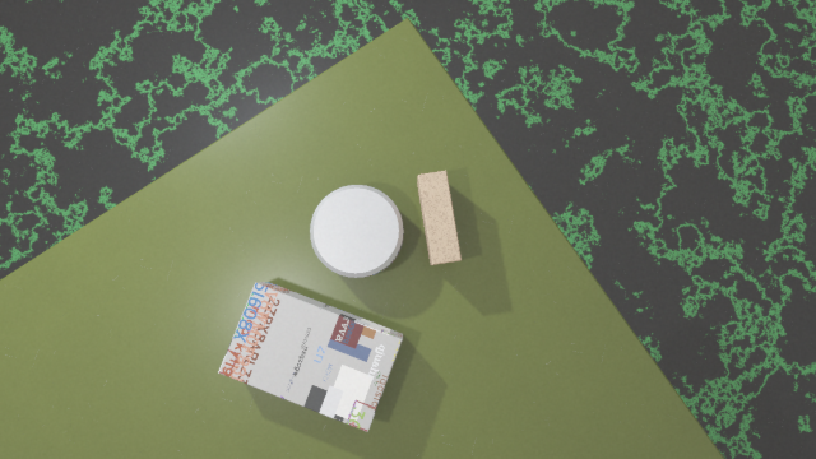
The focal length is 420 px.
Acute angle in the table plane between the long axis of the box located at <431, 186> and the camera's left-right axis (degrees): 81 deg
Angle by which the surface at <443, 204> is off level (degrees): 0 deg
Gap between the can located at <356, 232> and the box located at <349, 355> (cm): 3.3 cm
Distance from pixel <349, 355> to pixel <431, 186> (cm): 16.5 cm
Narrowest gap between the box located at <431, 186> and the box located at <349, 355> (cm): 7.1 cm
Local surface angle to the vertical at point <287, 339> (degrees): 90 deg
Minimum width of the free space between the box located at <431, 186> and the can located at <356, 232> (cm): 2.0 cm
